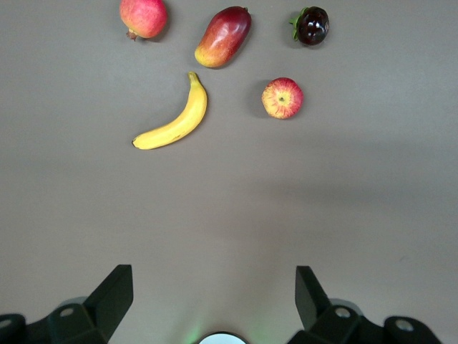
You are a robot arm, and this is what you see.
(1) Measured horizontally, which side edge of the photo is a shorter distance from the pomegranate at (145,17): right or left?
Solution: Left
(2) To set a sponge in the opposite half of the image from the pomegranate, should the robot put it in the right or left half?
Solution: Right
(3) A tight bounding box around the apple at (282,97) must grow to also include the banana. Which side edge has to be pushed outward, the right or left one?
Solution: Left
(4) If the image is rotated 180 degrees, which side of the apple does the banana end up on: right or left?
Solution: Right
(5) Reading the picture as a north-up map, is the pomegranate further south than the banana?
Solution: No
